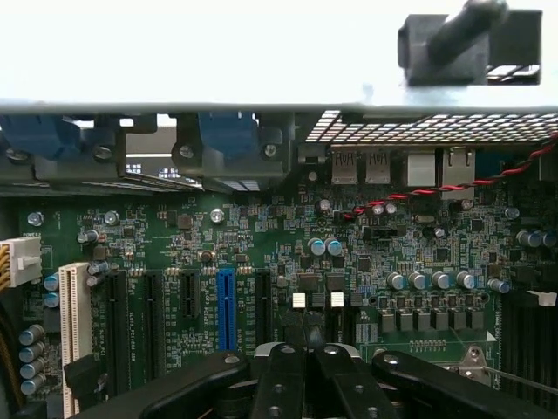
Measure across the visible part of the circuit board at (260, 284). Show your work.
Physical size ≈ 23.9 cm
Edge pixels: (92, 296), (501, 268)
Apparent size = sqrt((501 - 92)^2 + (296 - 268)^2) = 410 px
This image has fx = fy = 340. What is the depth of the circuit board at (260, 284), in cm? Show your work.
Depth = focal length * physical size / apparent size = 340 * 23.9 / 410 = 19.8 cm
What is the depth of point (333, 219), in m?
0.199
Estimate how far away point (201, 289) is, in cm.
19.7
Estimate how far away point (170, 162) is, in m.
0.195
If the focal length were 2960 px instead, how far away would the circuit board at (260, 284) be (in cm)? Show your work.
Depth = focal length * physical size / apparent size = 2960 * 23.9 / 410 = 172.5 cm
